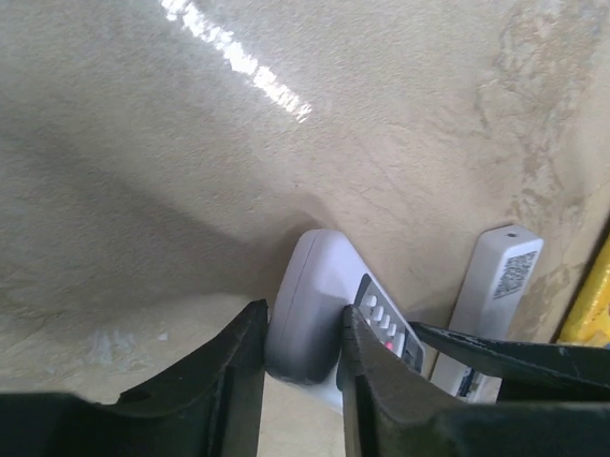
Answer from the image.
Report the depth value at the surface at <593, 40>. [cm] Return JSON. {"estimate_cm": 19.5}
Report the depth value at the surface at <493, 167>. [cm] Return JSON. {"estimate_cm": 20.3}
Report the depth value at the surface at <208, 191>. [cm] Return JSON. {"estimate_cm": 13.1}
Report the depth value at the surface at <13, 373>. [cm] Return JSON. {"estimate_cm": 12.7}
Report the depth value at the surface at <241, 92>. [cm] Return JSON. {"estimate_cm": 12.1}
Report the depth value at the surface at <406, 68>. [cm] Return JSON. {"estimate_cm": 14.6}
